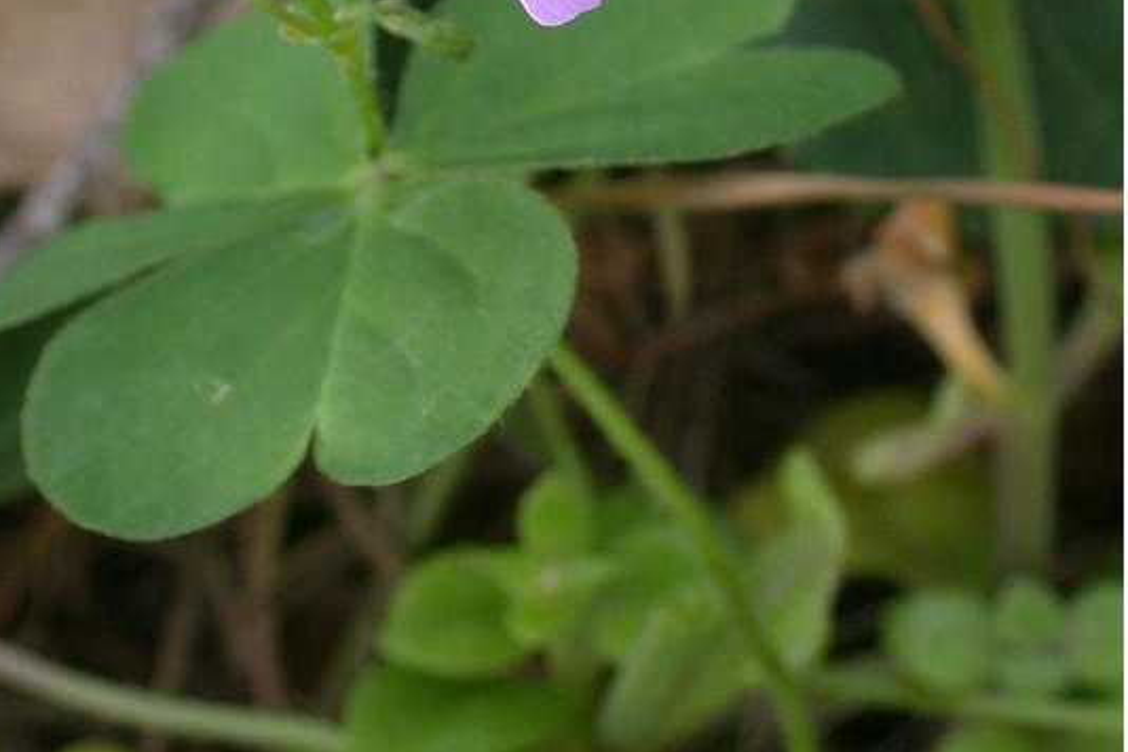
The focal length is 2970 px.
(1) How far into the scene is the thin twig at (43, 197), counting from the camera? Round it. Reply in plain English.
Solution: The camera is separated from the thin twig at (43, 197) by 18cm.
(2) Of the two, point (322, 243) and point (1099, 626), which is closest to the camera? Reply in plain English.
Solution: Between point (322, 243) and point (1099, 626), the lens is nearest to point (322, 243).
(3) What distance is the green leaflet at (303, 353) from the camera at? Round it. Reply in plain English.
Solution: The range from the camera to the green leaflet at (303, 353) is 13cm.
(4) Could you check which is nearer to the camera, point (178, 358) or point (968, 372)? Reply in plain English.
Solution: Of point (178, 358) and point (968, 372), the shallower in depth is point (178, 358).
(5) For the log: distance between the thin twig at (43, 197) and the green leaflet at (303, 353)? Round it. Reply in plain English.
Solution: As the crow flies, the thin twig at (43, 197) to the green leaflet at (303, 353) is 5cm.
